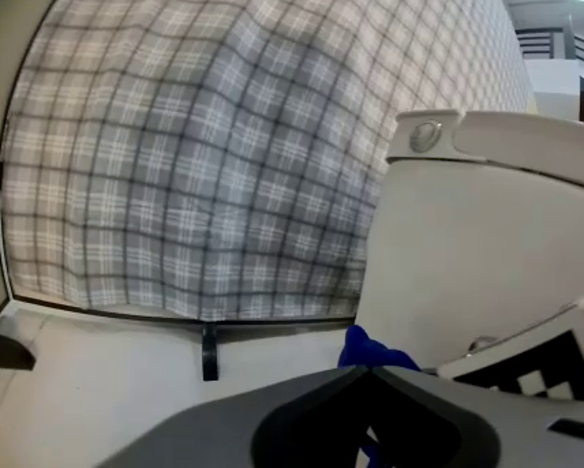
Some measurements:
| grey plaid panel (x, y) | (225,126) |
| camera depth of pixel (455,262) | 6.4 inches. |
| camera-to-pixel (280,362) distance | 14.5 inches. |
